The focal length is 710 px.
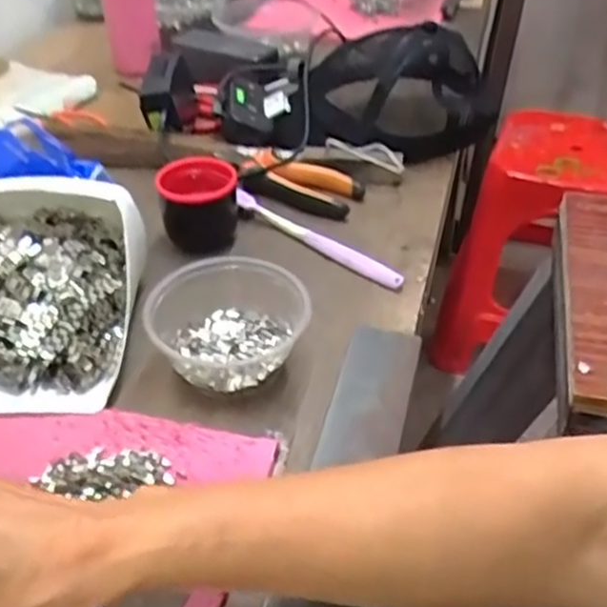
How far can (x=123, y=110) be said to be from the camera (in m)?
0.829

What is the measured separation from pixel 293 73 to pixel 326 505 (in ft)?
1.742

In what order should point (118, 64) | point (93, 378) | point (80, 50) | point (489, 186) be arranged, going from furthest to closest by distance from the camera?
point (489, 186)
point (80, 50)
point (118, 64)
point (93, 378)

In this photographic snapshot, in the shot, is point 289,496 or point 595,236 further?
point 595,236

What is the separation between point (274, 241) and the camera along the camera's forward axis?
619 mm

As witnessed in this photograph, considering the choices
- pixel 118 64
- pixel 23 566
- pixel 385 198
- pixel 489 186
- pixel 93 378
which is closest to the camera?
pixel 23 566

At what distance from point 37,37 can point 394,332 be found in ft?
2.664

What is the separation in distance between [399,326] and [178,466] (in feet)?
0.636

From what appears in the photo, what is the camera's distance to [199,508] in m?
0.313

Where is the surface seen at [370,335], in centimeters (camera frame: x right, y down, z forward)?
(4.7, 2.3, 50.2)

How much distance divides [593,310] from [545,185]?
0.696m

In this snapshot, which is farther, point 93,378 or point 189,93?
point 189,93

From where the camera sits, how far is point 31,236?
49.9cm

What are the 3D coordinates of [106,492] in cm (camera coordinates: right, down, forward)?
(-10.9, 10.4, 39.9)

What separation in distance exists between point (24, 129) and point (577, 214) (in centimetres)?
53.1

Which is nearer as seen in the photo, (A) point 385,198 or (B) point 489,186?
(A) point 385,198

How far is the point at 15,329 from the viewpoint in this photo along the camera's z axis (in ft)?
1.559

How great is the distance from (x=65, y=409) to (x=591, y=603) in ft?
1.044

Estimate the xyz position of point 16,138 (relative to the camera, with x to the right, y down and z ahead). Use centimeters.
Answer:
(-24.7, -14.2, 60.9)

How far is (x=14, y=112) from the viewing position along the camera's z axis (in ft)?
2.453

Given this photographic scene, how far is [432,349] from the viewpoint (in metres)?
1.447

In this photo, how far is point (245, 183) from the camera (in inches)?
25.63

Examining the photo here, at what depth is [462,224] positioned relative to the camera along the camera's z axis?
171.5 cm
